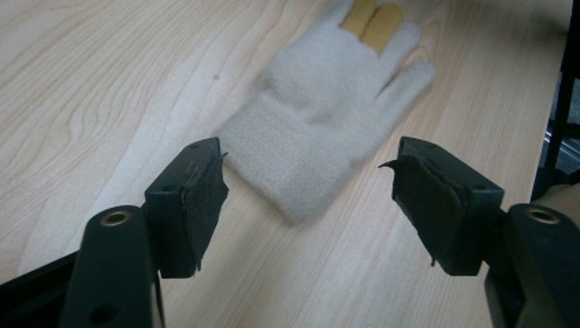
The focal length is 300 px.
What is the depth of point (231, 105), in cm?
19.6
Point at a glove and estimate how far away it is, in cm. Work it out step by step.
Location: (324, 108)
Edge pixels: (275, 56), (380, 144)
Apparent size = sqrt((380 - 275)**2 + (144 - 56)**2) = 137 px
True size ~ 9.1 cm
Distance from the camera = focal length * true size / apparent size = 300 * 9.1 / 137 = 19.9 cm
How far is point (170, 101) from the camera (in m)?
0.189
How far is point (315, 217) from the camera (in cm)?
17.7
